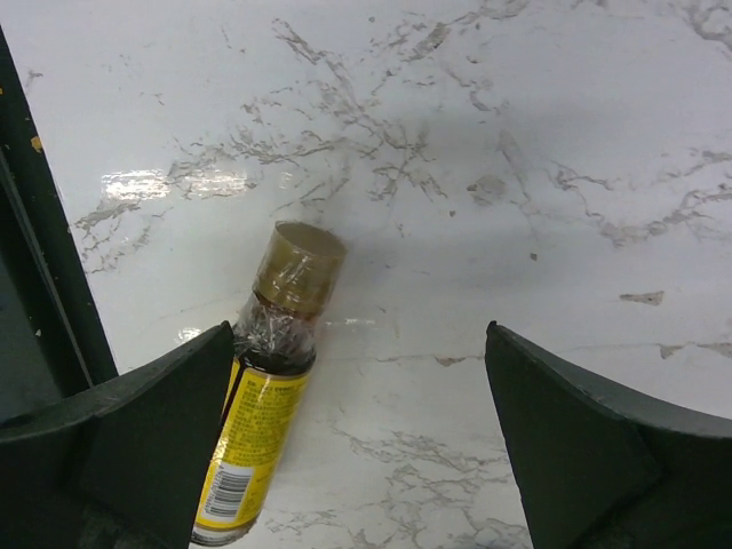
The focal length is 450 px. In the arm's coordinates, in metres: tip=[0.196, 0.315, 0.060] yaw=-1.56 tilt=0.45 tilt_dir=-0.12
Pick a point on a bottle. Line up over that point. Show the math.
Bottle: at (299, 271)
Going straight down, the gripper lands at: (352, 278)
Gap right in the image ≈ -0.020 m
Gap up in the image ≈ 0.016 m
Image right, in the arm's axes = (cos(yaw), sin(yaw)) = (cos(-1.56), sin(-1.56)) = (0.011, -1.000)
Image up, in the arm's axes = (-sin(yaw), cos(yaw)) = (1.000, 0.011)
Move = gap right * image right + gap up * image up = -0.020 * (0.011, -1.000) + 0.016 * (1.000, 0.011) = (0.016, 0.020) m
Goal = tip + move = (0.196, 0.315) + (0.016, 0.020) = (0.212, 0.335) m
Distance to move = sqrt(0.016^2 + 0.020^2) = 0.026 m
Lined up to begin with (within 0.02 m)? 0.026 >= 0.02, so no
